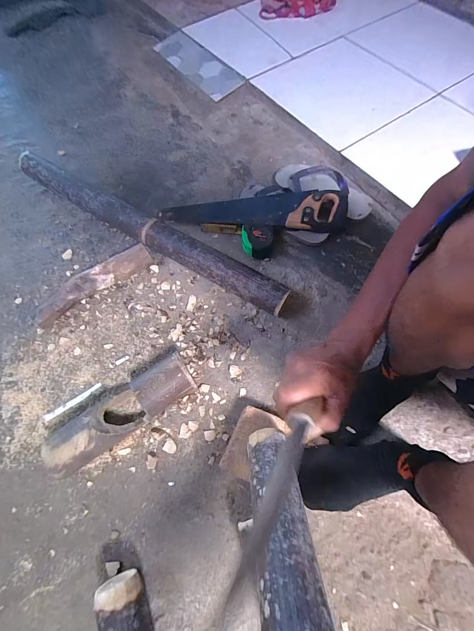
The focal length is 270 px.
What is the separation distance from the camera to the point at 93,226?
0.700 meters

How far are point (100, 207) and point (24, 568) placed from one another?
0.695 metres

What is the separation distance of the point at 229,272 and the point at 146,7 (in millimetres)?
1171

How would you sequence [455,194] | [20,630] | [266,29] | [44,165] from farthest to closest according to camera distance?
[266,29] > [44,165] > [20,630] > [455,194]

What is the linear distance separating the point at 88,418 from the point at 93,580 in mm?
244

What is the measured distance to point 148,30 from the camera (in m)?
0.953

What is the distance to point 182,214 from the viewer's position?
683mm

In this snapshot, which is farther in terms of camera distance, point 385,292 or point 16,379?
point 16,379

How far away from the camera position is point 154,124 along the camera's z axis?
82.7 centimetres

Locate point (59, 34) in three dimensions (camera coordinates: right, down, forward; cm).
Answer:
(-62.9, -99.2, 96.8)

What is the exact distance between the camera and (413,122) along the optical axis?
0.749 m

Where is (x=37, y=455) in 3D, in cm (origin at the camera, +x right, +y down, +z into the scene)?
(-37.1, 26.1, 50.9)

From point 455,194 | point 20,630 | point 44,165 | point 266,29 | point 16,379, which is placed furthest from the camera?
point 266,29

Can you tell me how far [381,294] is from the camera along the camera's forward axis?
1.152 feet

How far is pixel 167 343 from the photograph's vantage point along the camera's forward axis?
590 mm

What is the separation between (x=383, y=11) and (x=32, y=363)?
4.678 feet

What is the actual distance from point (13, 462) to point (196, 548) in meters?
0.366

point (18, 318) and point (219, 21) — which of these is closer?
point (18, 318)

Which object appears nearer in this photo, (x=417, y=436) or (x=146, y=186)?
(x=417, y=436)

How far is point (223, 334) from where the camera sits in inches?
23.33

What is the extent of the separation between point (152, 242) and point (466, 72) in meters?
1.100

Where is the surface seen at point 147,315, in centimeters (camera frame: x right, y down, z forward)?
(-19.9, 0.1, 61.4)

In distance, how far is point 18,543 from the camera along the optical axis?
0.453m
